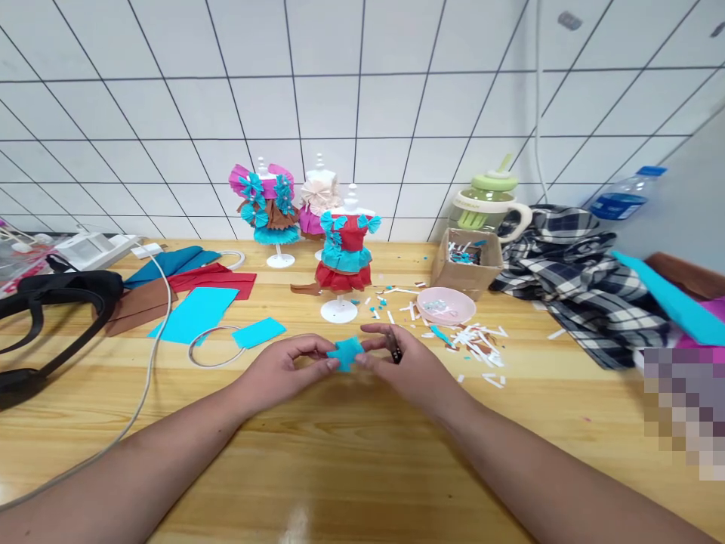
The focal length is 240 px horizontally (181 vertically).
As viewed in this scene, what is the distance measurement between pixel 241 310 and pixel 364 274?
24.5cm

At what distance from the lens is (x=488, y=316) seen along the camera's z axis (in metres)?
0.43

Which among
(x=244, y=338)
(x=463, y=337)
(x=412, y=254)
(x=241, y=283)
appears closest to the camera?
(x=244, y=338)

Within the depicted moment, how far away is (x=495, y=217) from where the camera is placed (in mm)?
496

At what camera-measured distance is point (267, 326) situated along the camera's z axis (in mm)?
360

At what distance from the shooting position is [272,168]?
1.280 feet

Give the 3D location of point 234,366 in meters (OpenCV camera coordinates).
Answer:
(-0.173, 0.167, 0.294)

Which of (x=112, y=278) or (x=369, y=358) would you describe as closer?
(x=369, y=358)

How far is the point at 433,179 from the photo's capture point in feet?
1.64

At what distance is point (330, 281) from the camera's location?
29.9 centimetres

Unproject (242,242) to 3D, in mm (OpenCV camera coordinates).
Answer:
(-314, -101, 583)

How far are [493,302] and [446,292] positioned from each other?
100mm

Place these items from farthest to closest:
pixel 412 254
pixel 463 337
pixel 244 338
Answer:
pixel 412 254 → pixel 463 337 → pixel 244 338

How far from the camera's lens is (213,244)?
565 mm

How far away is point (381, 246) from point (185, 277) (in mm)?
451

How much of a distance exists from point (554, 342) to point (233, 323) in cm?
49.5

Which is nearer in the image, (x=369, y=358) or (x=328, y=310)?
(x=369, y=358)

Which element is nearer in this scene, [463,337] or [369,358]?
[369,358]

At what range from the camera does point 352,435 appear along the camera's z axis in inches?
9.94

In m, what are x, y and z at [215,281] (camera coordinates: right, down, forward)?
(-0.289, 0.026, 0.431)

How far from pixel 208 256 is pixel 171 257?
0.08 m

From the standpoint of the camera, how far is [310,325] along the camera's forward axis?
37.4cm

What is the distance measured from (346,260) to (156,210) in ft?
1.85
